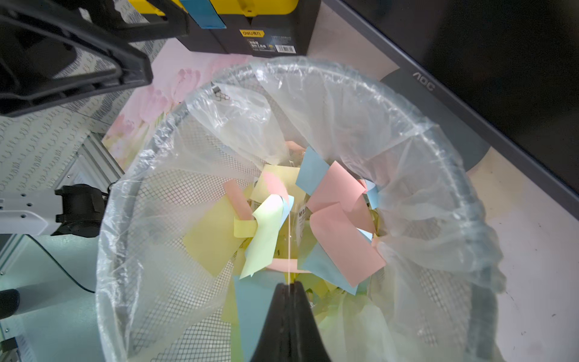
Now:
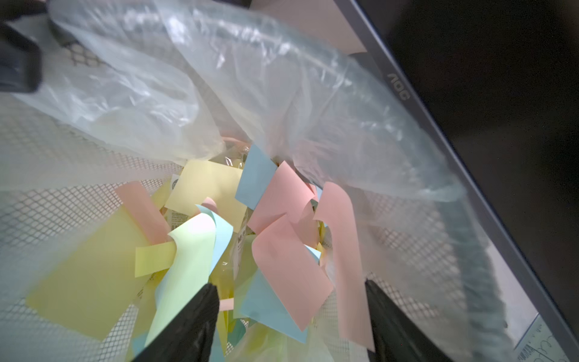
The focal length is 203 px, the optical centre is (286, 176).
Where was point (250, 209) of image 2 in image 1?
[308, 195]
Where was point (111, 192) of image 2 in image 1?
[221, 185]
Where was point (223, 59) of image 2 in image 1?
[281, 83]
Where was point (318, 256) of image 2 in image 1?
[370, 238]
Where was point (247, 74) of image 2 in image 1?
[294, 88]
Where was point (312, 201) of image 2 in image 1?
[364, 196]
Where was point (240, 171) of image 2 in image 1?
[299, 167]
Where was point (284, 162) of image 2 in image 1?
[335, 162]
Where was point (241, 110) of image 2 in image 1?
[294, 112]
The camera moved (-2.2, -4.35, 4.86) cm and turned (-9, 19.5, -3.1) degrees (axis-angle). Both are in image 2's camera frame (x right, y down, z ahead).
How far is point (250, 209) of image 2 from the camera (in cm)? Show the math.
In image 1: (308, 195)
Lens distortion: small
Corrected for the turn = (308, 195) rotated by (9, -19.5, 3.1) degrees = (238, 162)
Shift in y = 162 − 209 = -47 px
Pixels from centre = 162 − 176 = -14 px
Depth = (focal length × move down − pixels from centre × move ahead) / shift = (203 × (-4.35) − (-14) × 4.86) / (-47) = (-883.05 − (-68.04)) / (-47) = -815.01 / (-47) = 17.3 cm
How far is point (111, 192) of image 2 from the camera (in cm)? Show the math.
In image 1: (221, 185)
Lens distortion: small
Corrected for the turn = (221, 185) rotated by (9, -19.5, 3.1) degrees = (131, 145)
Shift in y = 145 − 192 = -47 px
Pixels from centre = 145 − 176 = -31 px
Depth = (focal length × move down − pixels from centre × move ahead) / shift = (203 × (-4.35) − (-31) × 4.86) / (-47) = (-883.05 − (-150.66)) / (-47) = -732.39 / (-47) = 15.6 cm
